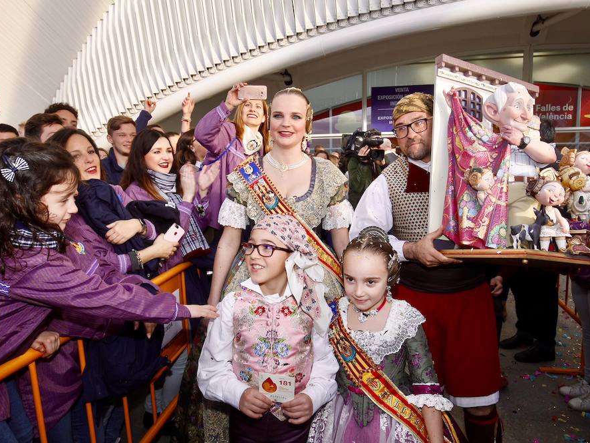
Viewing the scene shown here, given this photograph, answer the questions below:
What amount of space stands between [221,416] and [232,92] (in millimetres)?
1789

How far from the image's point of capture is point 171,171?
329 centimetres

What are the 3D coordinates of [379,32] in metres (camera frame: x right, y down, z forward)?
(1.15, -2.56, 5.77)

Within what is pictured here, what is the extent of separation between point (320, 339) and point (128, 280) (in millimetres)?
866

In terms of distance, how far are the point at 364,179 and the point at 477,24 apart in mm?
5102

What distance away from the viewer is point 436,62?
1796mm

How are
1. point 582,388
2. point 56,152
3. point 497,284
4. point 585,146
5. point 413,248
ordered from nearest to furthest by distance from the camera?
point 56,152, point 413,248, point 497,284, point 582,388, point 585,146

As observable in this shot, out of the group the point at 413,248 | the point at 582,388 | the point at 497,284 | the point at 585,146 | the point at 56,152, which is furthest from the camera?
the point at 585,146

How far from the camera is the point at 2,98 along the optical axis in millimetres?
6226

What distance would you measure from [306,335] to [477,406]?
35.0 inches

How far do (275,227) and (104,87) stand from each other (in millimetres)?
6800

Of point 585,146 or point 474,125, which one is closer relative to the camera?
point 474,125

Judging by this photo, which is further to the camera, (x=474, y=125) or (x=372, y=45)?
(x=372, y=45)

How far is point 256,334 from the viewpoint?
1.59 metres

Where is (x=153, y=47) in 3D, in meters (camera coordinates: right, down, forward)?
(-2.24, -2.75, 6.74)

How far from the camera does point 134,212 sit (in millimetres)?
2311

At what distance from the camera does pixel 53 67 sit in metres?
6.88

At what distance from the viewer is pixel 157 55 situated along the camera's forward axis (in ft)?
22.3

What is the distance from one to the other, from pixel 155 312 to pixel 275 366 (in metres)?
0.50

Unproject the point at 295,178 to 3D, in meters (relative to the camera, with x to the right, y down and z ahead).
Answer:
(0.00, -0.20, 2.04)

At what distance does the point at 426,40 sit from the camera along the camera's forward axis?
774 centimetres

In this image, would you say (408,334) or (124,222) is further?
(124,222)

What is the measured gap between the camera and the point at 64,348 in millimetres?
1735
